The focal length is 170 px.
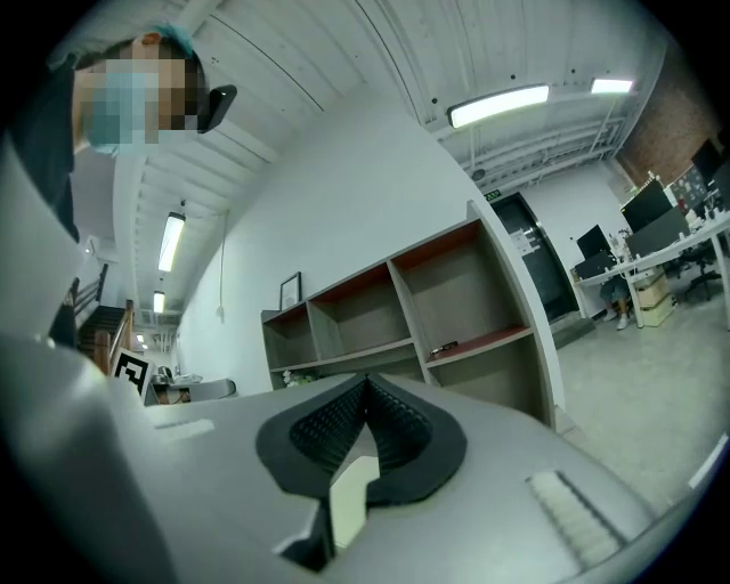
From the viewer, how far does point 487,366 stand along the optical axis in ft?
1.303

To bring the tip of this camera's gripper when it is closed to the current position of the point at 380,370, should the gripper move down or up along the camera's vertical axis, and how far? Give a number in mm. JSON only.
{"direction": "down", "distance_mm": 215}

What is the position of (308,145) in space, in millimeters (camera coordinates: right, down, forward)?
(-442, -1058, 1007)

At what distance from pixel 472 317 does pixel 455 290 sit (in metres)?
0.092

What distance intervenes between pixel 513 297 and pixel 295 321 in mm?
804

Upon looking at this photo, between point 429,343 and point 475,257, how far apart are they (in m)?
0.288

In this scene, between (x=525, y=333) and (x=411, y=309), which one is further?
(x=411, y=309)

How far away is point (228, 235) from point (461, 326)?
2.137 meters

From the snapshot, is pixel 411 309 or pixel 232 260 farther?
pixel 232 260

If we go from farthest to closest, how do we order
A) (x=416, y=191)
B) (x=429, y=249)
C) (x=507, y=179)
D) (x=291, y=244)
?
(x=507, y=179) → (x=291, y=244) → (x=416, y=191) → (x=429, y=249)

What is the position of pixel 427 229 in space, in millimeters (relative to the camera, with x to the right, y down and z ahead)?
(192, -197, 535)

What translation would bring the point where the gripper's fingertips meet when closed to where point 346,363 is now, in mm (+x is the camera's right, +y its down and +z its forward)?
(-75, 215, 486)

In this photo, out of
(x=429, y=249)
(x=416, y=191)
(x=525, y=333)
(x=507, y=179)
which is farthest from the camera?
(x=507, y=179)

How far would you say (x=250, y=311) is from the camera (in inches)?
39.86

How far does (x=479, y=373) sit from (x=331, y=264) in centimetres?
65.7

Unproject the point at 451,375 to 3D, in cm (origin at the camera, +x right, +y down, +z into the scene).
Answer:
(23.7, 24.9, 43.9)

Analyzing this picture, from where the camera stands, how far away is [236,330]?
1097mm

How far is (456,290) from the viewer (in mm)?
467

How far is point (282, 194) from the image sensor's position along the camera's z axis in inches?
40.59

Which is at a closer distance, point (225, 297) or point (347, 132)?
point (347, 132)

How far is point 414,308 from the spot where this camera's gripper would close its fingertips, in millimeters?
405

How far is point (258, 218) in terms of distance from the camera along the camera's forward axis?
1.160 meters

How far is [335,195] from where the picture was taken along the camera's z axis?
763 millimetres

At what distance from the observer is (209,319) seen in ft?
4.876

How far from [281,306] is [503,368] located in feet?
2.998

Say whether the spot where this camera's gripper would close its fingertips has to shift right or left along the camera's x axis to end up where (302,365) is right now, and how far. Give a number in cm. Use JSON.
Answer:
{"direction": "left", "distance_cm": 21.6}

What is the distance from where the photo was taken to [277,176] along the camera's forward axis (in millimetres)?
1136
